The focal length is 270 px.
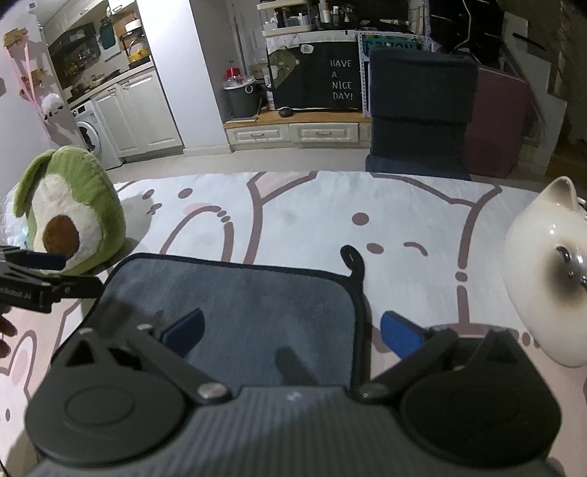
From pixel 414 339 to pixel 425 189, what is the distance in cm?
28.5

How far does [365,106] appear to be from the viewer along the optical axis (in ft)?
5.256

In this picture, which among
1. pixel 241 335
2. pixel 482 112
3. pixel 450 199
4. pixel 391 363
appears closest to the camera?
pixel 391 363

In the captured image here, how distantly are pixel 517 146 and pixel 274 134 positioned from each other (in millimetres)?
1755

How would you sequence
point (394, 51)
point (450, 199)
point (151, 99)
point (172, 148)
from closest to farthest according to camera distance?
1. point (450, 199)
2. point (394, 51)
3. point (151, 99)
4. point (172, 148)

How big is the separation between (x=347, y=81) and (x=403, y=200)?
5.310 feet

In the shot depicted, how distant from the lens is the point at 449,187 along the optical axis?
32.3 cm

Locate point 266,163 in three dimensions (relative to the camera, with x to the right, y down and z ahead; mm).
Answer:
(-187, -607, 1858)

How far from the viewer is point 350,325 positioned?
0.701 feet

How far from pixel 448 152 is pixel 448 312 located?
35.61 inches

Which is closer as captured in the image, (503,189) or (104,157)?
(503,189)

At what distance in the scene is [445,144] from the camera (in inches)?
33.55

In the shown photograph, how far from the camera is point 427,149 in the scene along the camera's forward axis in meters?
0.888

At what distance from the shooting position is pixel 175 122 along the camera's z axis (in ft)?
6.305

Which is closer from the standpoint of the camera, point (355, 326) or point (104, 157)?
point (355, 326)

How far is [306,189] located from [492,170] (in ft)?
5.828

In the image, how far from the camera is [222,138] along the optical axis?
6.507 feet

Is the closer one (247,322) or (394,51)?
(247,322)

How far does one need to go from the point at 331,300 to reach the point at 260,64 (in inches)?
88.24

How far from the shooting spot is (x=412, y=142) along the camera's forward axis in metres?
0.884

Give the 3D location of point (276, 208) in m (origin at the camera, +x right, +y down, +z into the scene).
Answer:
(-0.020, -0.051, 0.337)

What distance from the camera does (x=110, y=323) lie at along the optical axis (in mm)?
240

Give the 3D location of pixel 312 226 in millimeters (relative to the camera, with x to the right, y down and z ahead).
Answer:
(22, -25, 307)
